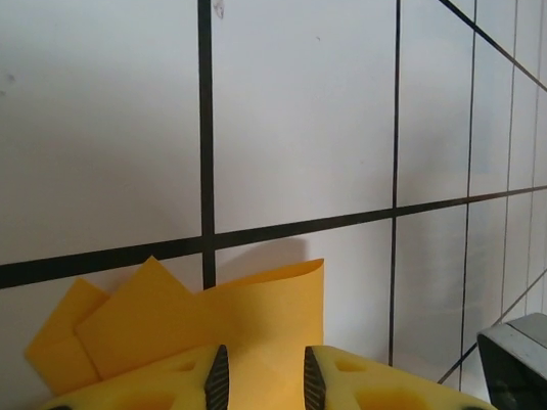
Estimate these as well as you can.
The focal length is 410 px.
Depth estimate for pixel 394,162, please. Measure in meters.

0.168 m

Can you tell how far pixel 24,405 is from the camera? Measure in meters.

0.067 m

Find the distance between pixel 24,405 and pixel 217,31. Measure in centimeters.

8.6 cm

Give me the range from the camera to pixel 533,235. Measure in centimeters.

41.1 cm

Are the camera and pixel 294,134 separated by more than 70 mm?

Yes

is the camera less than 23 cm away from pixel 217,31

Yes

